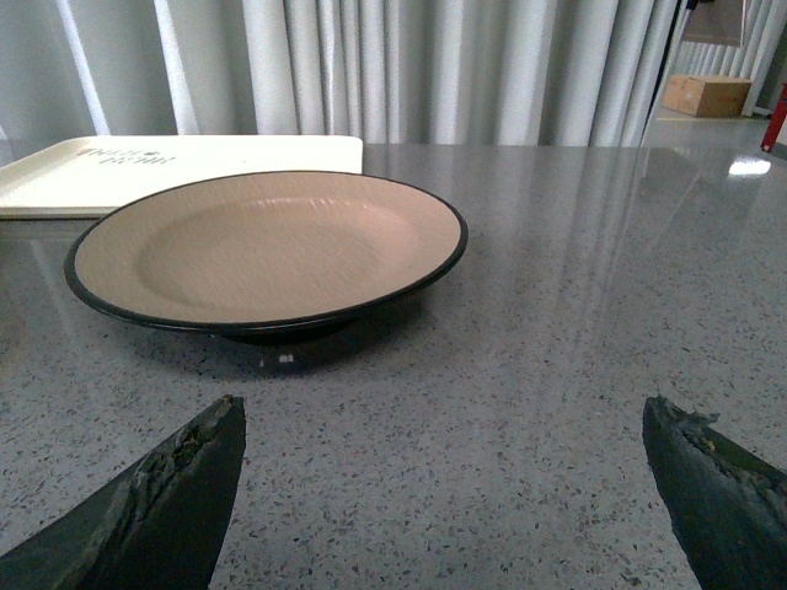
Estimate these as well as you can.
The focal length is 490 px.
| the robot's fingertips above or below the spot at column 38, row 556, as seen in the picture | above |
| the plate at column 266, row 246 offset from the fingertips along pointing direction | 22.8 cm |
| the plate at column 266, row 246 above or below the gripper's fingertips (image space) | above |
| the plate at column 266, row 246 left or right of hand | left |
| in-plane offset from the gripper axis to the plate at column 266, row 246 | left 9.5 cm and down 6.4 cm |
